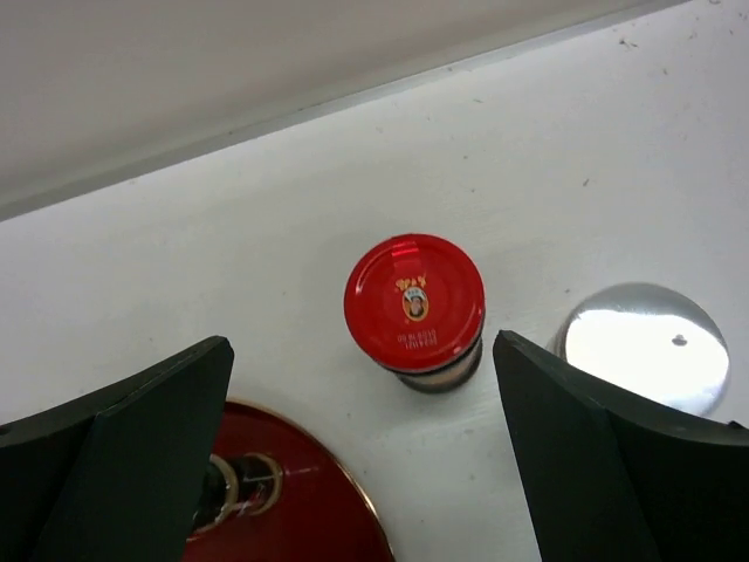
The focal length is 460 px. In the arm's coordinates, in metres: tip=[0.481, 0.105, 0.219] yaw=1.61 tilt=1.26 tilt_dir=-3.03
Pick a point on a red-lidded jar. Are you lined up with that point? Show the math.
Red-lidded jar: pixel (414, 305)
Where the gripper would land if it went straight down: (429, 411)
Gap right in the picture ≈ 0.010 m (measured parallel to the ground, though from here the point appears left of the landing spot)
Gap up in the picture ≈ 0.033 m
Picture right, in the arm's axes = (cos(yaw), sin(yaw)) = (cos(1.61), sin(1.61)) = (-0.039, 0.999)
Picture up, in the arm's axes = (-sin(yaw), cos(yaw)) = (-0.999, -0.039)
Move = gap right × picture right + gap up × picture up = 0.010 × (-0.039, 0.999) + 0.033 × (-0.999, -0.039) = (-0.033, 0.009) m
Target = tip + move = (0.481, 0.105) + (-0.033, 0.009) = (0.448, 0.114) m
Distance to move = √((-0.033)² + 0.009²) = 0.034 m
Lined up (within 0.02 m)? 0.034 ≥ 0.02, so no
